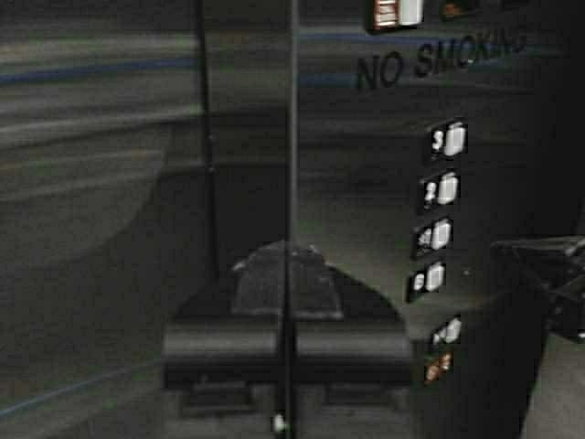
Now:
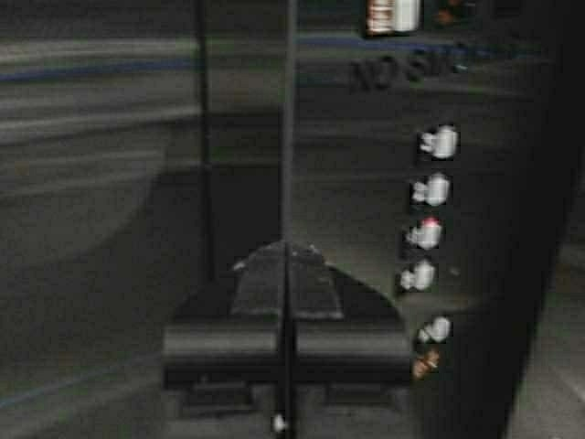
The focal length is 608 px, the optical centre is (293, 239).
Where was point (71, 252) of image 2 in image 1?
[74, 257]
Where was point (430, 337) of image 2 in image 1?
[441, 338]
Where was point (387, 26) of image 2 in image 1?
[393, 20]
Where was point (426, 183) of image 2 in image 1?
[438, 182]
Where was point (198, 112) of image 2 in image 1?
[199, 111]
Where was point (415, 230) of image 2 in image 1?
[428, 230]
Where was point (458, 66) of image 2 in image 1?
[465, 60]
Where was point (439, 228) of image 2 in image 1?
[447, 227]
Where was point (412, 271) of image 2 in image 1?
[425, 271]
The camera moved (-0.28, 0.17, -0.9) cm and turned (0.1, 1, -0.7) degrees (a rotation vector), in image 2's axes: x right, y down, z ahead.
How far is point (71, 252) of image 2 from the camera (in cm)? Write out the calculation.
In image 1: (74, 257)
Lens distortion: small
With the camera's turn undone = (74, 257) rotated by (-0.1, -1, 0.7) degrees = (62, 255)
Disparity in x = 62 - 71 = -9 px, too small to triangulate
Depth ≈ 37.6 cm
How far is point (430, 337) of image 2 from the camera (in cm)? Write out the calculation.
In image 1: (441, 338)
Lens distortion: small
With the camera's turn undone = (441, 338) rotated by (-0.1, -1, 0.7) degrees = (429, 340)
Disparity in y = 340 - 337 = 3 px, too small to triangulate
Depth ≈ 57.1 cm
